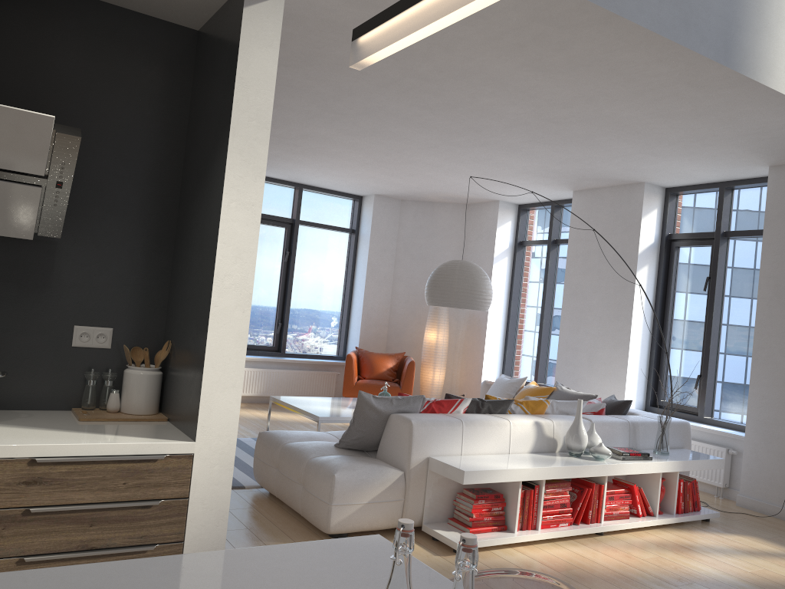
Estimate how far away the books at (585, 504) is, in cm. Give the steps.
Endpoints: (584, 479), (585, 523)
Actual span ~ 31.0 cm
Apparent span = sqrt((585 - 584)**2 + (523 - 479)**2) = 44 px
Focal length ~ 680 px
Depth = focal length * actual span / apparent span = 680 * 31.0 / 44 = 479.1 cm
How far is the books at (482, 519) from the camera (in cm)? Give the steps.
Endpoints: (453, 518), (505, 522)
Actual span ~ 32.7 cm
Apparent span = sqrt((505 - 453)**2 + (522 - 518)**2) = 52 px
Depth = focal length * actual span / apparent span = 680 * 32.7 / 52 = 427.6 cm
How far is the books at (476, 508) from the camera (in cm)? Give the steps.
Endpoints: (455, 506), (504, 508)
Actual span ~ 31.4 cm
Apparent span = sqrt((504 - 455)**2 + (508 - 506)**2) = 49 px
Depth = focal length * actual span / apparent span = 680 * 31.4 / 49 = 435.8 cm
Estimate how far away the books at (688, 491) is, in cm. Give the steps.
Endpoints: (688, 476), (688, 512)
Actual span ~ 28.4 cm
Apparent span = 512 - 476 = 36 px
Depth = focal length * actual span / apparent span = 680 * 28.4 / 36 = 536.4 cm
